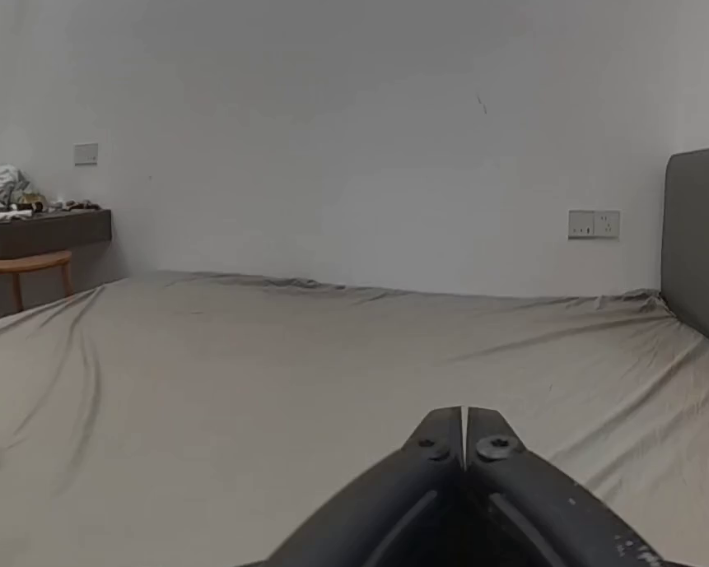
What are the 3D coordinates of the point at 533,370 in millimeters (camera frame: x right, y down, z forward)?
(370, 194, 936)

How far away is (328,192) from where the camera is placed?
5.411 ft

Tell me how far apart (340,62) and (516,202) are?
795 mm

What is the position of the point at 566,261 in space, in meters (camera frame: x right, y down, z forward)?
(0.705, -0.063, 1.455)

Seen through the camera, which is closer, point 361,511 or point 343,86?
point 361,511

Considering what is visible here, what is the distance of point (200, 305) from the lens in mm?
1474

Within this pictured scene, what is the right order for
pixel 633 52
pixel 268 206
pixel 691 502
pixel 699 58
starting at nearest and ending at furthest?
1. pixel 691 502
2. pixel 699 58
3. pixel 633 52
4. pixel 268 206

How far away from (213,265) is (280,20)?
0.976 meters

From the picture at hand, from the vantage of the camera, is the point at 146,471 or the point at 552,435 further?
the point at 552,435

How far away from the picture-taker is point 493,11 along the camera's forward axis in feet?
4.390

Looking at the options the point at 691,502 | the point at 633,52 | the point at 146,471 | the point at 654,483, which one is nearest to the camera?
the point at 691,502

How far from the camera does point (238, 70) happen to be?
5.443ft

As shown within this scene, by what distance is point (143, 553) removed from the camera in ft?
1.558

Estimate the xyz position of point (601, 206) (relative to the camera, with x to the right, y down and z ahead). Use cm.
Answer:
(81.2, -24.2, 137.7)

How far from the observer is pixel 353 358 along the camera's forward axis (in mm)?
1070

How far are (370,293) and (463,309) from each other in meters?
0.348

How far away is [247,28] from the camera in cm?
161.4

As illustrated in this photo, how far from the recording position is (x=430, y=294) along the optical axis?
5.245ft

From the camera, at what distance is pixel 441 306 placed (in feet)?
4.722

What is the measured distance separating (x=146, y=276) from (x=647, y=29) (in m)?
2.112

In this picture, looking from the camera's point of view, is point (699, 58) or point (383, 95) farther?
point (383, 95)

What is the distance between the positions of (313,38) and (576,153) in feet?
3.374

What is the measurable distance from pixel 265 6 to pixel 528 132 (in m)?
1.107
